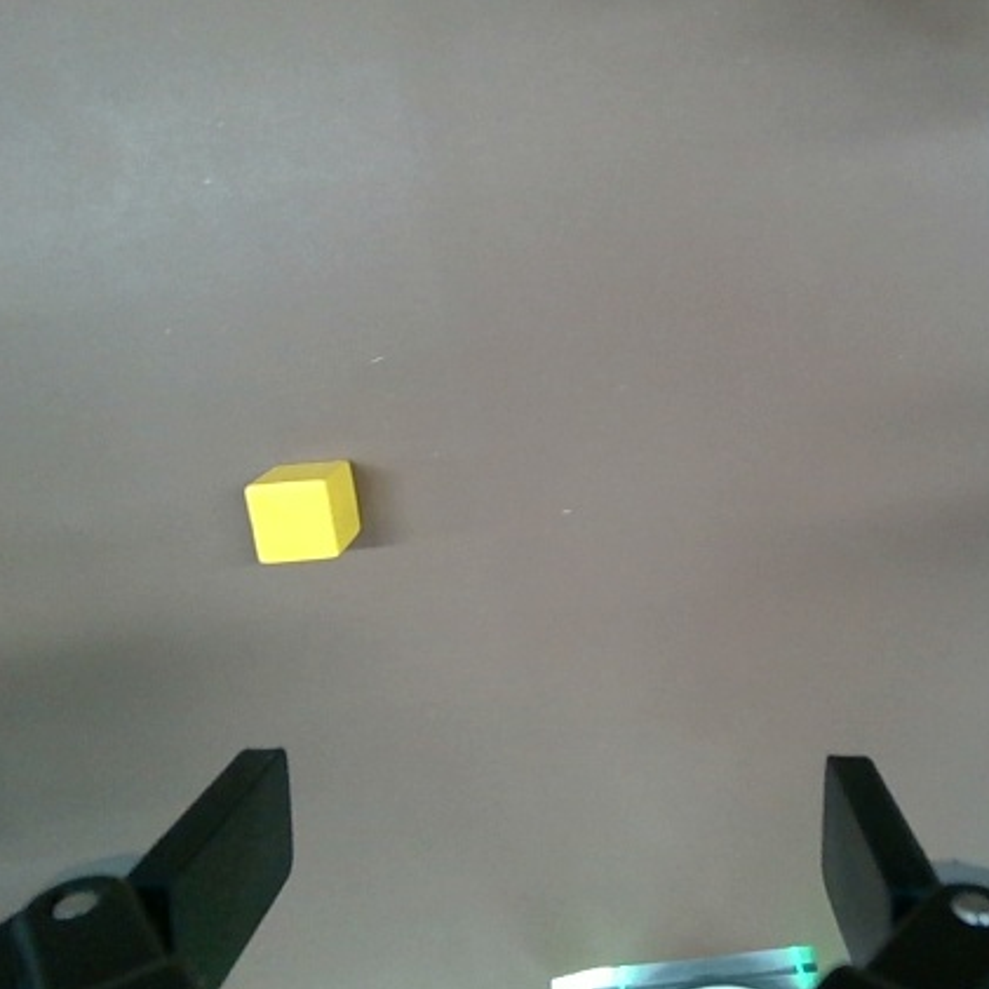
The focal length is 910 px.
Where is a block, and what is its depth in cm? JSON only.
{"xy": [304, 513], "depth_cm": 53.6}
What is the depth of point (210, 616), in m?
0.606
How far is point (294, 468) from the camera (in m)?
0.571
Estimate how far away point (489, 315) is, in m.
0.558
